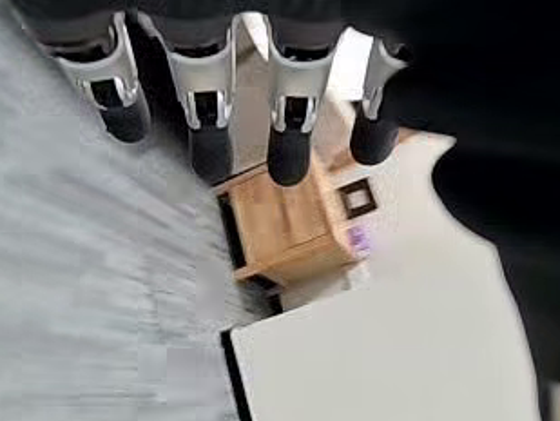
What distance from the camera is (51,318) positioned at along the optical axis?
1.09 meters

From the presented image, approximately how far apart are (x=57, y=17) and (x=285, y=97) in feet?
0.22

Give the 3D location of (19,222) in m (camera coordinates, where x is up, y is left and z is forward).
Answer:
(-0.025, 0.519, 1.100)

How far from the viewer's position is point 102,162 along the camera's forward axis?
4.835ft

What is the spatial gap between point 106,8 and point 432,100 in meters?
0.04

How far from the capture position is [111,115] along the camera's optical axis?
0.465ft

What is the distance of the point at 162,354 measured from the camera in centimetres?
143.8

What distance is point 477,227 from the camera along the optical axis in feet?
0.23

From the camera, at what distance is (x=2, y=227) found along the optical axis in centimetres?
105.3

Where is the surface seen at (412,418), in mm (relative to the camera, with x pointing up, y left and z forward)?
(-543, -341, 1449)

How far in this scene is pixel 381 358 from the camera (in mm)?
1517

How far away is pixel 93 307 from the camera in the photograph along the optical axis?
1.24m

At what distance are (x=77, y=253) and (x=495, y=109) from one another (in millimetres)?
1285

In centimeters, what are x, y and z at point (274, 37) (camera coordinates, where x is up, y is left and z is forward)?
(3.2, 0.1, 10.7)

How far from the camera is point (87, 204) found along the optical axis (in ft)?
4.41
